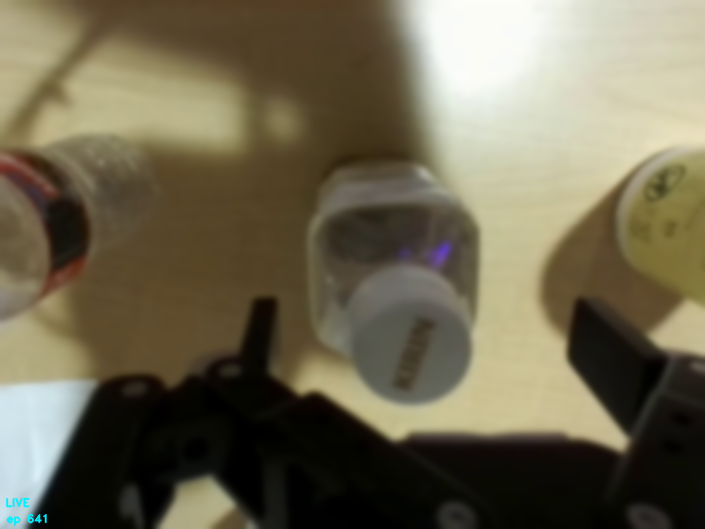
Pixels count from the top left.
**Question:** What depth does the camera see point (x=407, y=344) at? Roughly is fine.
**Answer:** It's about 138 mm away.

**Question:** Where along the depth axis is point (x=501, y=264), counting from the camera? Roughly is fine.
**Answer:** 354 mm, roughly.

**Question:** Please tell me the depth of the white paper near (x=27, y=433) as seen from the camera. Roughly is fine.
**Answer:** Looks like 378 mm.

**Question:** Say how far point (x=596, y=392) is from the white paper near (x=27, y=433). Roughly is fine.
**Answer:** Roughly 387 mm in a straight line.

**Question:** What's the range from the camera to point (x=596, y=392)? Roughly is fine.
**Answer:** That's 150 mm.

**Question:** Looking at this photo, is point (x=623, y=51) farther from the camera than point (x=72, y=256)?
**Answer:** yes

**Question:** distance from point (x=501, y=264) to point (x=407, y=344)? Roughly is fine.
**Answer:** 232 mm

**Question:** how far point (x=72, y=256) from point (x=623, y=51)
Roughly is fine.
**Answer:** Estimated: 313 mm.

